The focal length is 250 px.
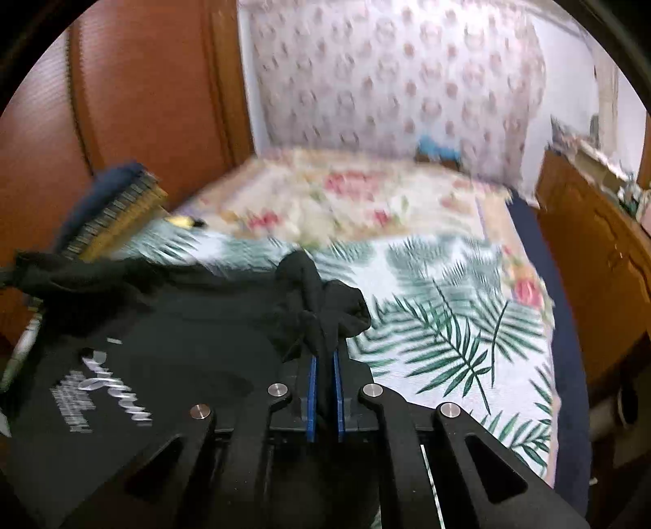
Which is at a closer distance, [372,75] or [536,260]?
[536,260]

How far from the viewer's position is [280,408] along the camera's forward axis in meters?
0.071

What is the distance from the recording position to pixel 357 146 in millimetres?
1772

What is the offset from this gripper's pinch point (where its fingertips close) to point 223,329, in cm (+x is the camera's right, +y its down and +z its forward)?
(-7.0, -0.1, 3.6)

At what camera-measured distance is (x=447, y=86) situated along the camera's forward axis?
4.091ft

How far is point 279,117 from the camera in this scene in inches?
70.41

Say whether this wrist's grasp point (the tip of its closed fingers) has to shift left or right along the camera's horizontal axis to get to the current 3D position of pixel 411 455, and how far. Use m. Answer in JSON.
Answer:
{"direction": "right", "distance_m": 0.021}

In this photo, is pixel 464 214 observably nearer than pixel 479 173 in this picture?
Yes

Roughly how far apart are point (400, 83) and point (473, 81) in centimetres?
53.6

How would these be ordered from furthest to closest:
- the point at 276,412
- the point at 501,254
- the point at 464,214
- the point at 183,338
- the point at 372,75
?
the point at 372,75
the point at 464,214
the point at 501,254
the point at 183,338
the point at 276,412

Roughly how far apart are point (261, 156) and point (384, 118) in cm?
97.8

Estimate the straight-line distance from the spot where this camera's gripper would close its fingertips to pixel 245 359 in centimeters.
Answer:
5.4

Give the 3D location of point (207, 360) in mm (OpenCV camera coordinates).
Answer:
(-75, 53, 149)

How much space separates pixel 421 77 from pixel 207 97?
1.395 meters

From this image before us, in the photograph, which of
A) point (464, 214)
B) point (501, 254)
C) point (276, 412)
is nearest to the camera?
point (276, 412)

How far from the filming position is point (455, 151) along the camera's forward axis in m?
1.486

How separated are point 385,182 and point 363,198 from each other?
7.84 inches

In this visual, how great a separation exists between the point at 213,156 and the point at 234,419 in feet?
4.194

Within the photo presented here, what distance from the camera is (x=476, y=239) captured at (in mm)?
584

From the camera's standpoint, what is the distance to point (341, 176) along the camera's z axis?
1.003m

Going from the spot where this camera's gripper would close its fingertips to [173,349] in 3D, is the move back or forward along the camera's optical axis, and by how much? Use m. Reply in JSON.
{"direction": "forward", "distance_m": 0.025}

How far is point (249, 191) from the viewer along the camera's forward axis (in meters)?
0.901

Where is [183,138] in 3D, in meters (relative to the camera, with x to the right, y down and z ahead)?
(-0.591, -0.586, 0.845)

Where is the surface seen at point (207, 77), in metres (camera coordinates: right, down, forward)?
(-0.537, -0.927, 0.821)

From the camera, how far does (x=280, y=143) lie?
1940 mm

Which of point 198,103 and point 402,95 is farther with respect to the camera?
point 402,95

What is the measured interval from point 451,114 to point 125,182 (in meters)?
1.911
